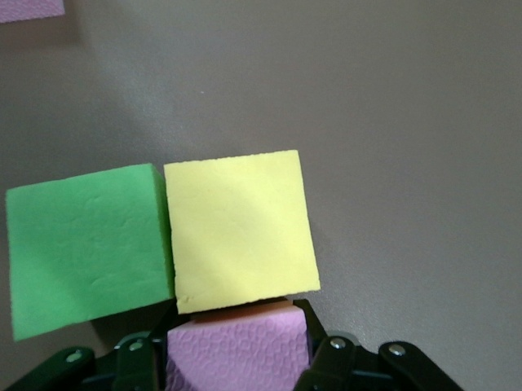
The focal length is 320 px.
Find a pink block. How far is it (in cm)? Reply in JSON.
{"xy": [238, 353], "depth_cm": 12.1}
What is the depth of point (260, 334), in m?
0.123
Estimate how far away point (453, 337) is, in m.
0.189
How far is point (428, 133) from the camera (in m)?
0.216
